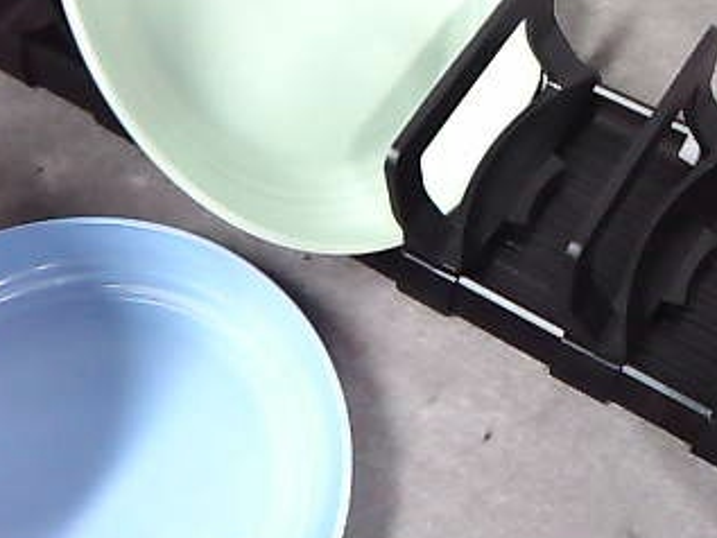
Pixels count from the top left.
Prompt: Distance between the point at x=496, y=236 and the point at x=605, y=240 please
(A) 2.8 cm
(B) 8.9 cm
(C) 6.1 cm
(D) 4.1 cm
Response: (D) 4.1 cm

Prompt: What depth does the camera see the green plate at x=274, y=1 at?
(A) 78.1 cm
(B) 36.9 cm
Response: (B) 36.9 cm

Prompt: please estimate depth for the blue plate at x=28, y=480
(A) 19.6 cm
(B) 36.3 cm
Response: (B) 36.3 cm

Prompt: From the camera, how far is the point at x=387, y=428?
(A) 36.6 cm
(B) 188.3 cm
(C) 109.1 cm
(D) 63.2 cm
Response: (A) 36.6 cm

Prompt: Distance of the point at x=548, y=23 from the lens?
(A) 18.4 cm
(B) 8.6 cm
(C) 39.4 cm
Response: (C) 39.4 cm

Prompt: Please give distance of the blue plate at x=28, y=480 from the green plate at x=274, y=1.
(A) 11.8 cm
(B) 19.0 cm
(C) 30.5 cm
(D) 49.2 cm
Response: (B) 19.0 cm

Prompt: Depth of the point at x=467, y=505 from the viewer?
(A) 18.1 cm
(B) 4.9 cm
(C) 34.9 cm
(D) 9.4 cm
Response: (C) 34.9 cm

Prompt: Compute the depth of the point at x=605, y=240 in camera coordinates.
(A) 37.3 cm
(B) 20.5 cm
Response: (A) 37.3 cm

